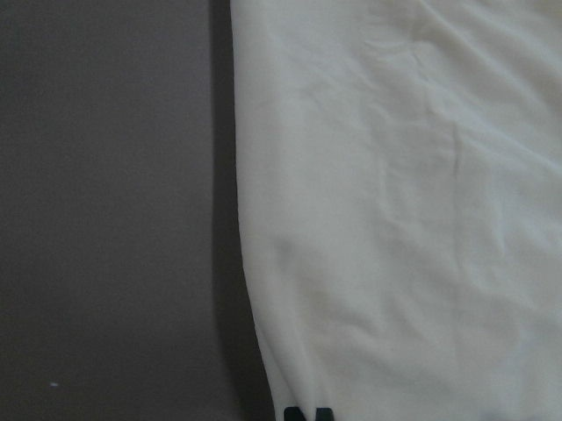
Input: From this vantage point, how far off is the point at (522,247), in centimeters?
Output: 19.5
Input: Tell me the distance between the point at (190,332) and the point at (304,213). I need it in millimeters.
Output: 64
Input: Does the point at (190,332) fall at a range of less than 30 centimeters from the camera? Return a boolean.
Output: True
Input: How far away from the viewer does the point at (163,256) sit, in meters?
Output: 0.156
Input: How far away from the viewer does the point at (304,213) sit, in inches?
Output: 6.5
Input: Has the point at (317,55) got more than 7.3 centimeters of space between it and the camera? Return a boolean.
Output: True
